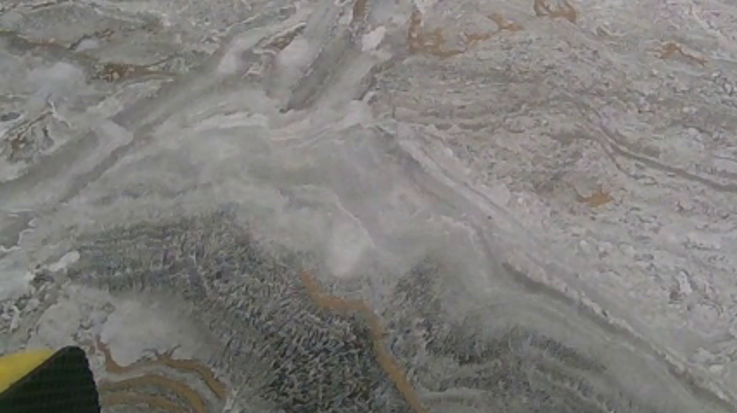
claw tip to the marble at column 419, row 94 distance:
0.123 meters
